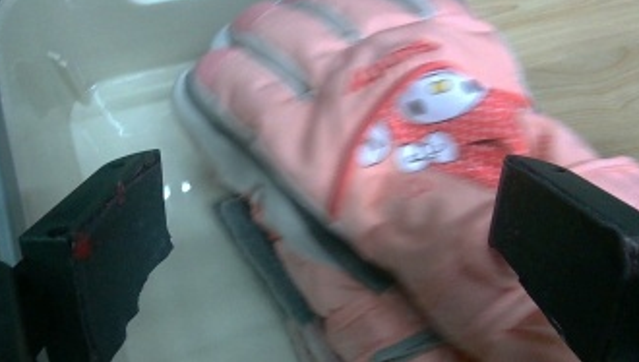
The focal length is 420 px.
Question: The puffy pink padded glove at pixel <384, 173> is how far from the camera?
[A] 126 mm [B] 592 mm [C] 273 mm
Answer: A

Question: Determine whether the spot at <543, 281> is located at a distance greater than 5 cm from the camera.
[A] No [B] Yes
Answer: B

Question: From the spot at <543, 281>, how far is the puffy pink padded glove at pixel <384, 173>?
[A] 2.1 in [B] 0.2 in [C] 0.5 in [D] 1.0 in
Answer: A

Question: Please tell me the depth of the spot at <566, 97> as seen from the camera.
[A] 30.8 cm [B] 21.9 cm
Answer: A

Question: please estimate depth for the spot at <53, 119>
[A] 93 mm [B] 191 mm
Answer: B

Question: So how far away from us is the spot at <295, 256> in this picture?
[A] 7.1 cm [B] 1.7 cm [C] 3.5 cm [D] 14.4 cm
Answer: D

